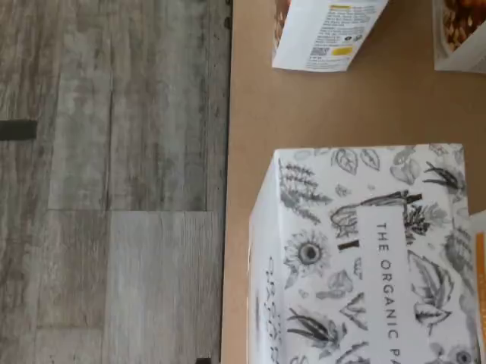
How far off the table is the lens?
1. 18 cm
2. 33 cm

2.

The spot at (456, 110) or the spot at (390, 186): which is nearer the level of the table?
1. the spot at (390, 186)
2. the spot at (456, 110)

2.

